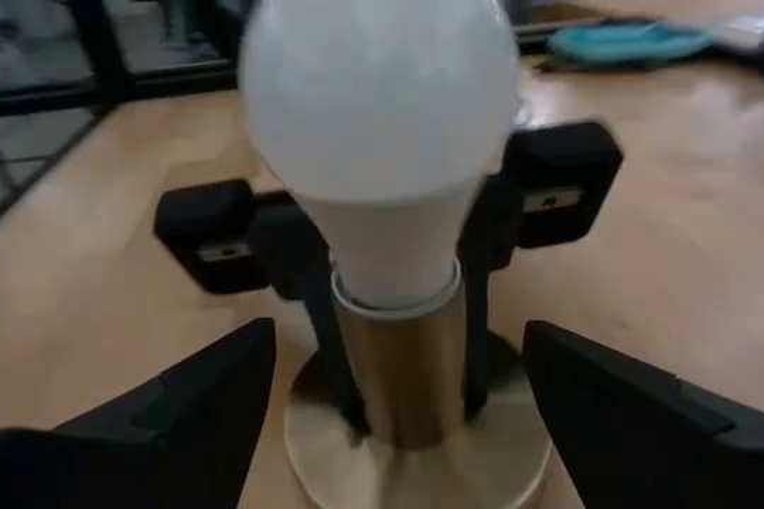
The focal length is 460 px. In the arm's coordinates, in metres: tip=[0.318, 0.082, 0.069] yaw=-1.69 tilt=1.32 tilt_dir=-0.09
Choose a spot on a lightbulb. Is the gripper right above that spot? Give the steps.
Lightbulb: at (379, 127)
Spot straight below the gripper: (412, 498)
Error right in the picture ≈ -0.001 m
Error up in the picture ≈ 0.005 m
Picture right, in the arm's axes = (cos(yaw), sin(yaw)) = (cos(-1.69), sin(-1.69)) = (-0.119, -0.993)
Picture up, in the arm's axes = (-sin(yaw), cos(yaw)) = (0.993, -0.119)
Move = error right · picture right + error up · picture up = -0.001 · (-0.119, -0.993) + 0.005 · (0.993, -0.119) = (0.005, 0.000) m
Target = tip + move = (0.318, 0.082) + (0.005, 0.000) = (0.323, 0.082) m
Length of the move = √(0.005² + 0.000²) = 0.005 m
Lined up (within 0.02 m)? 0.005 < 0.02, so yes
